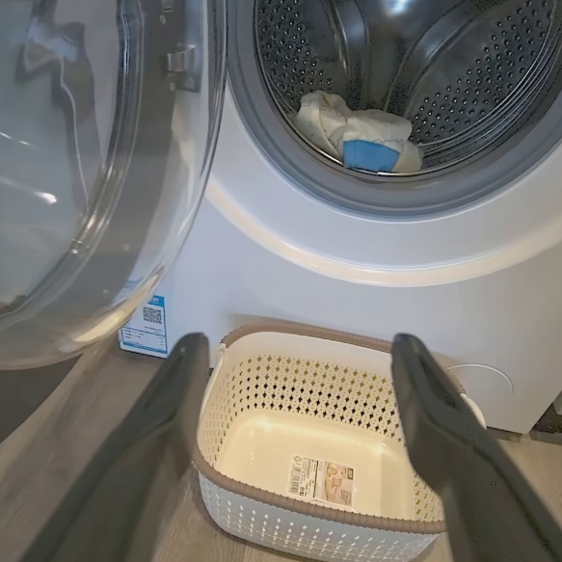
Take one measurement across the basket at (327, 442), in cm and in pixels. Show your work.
Actual size ≈ 24.3 cm
Edges: (306, 556), (347, 335)
Size in pixels = √((347 - 306)² + (556 - 335)²) = 225 px
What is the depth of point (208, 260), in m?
0.557
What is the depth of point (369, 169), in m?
0.557
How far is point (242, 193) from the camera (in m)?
0.505
